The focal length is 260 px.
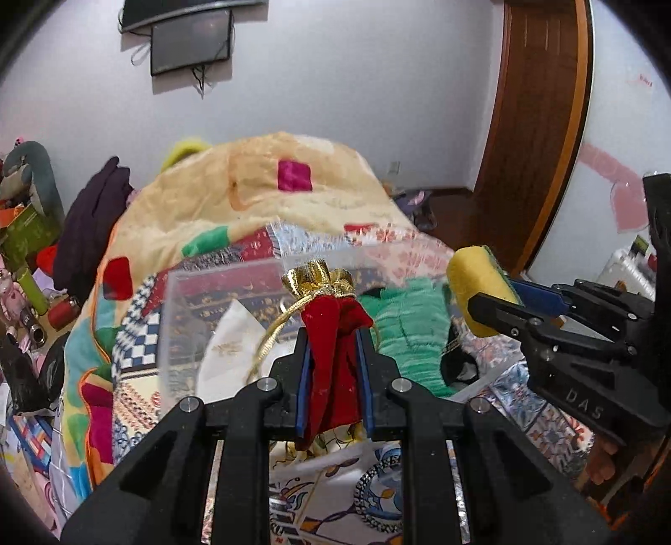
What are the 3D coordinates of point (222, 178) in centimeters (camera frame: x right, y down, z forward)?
(-25.4, -20.8, 51.6)

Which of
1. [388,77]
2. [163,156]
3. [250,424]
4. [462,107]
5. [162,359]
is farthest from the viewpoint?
[462,107]

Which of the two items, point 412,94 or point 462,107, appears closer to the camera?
point 412,94

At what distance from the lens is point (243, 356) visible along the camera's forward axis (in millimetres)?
165

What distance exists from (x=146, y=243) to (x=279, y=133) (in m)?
0.445

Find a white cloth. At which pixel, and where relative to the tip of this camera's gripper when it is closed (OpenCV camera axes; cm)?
[230,348], offset (-7.6, 2.1, 4.0)

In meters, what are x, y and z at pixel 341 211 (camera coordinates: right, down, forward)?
(0.012, -0.128, 0.553)

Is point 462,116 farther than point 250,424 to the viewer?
Yes

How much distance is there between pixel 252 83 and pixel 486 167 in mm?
1854

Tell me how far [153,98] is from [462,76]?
6.430 feet

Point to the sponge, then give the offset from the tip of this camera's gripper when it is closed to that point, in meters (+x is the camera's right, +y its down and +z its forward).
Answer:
(474,276), offset (0.090, -0.031, 0.020)

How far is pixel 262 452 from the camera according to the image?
0.165 ft

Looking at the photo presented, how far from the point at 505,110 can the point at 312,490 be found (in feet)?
7.491

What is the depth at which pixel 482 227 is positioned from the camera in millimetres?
1668

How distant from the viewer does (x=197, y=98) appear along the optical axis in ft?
3.024

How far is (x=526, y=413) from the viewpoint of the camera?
0.174m

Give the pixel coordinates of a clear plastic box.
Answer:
[180, 318]

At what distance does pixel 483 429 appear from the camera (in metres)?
0.054

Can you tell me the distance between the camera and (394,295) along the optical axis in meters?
0.208

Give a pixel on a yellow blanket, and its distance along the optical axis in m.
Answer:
(251,196), 0.532 m

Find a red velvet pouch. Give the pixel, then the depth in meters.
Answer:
[333,348], 0.101 meters

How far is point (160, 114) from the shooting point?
0.880 metres

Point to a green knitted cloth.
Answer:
[402, 335]
